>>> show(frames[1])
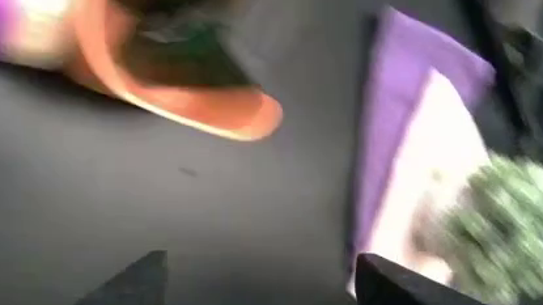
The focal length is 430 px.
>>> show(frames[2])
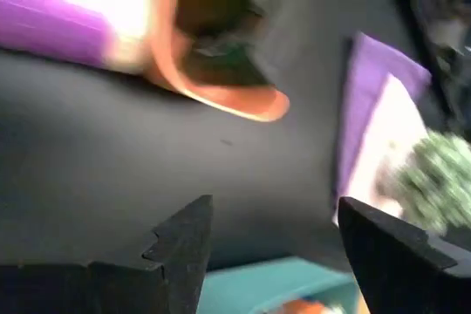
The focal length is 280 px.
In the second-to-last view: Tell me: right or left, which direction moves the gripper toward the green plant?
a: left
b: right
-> b
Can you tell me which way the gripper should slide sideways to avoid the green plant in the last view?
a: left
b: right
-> a
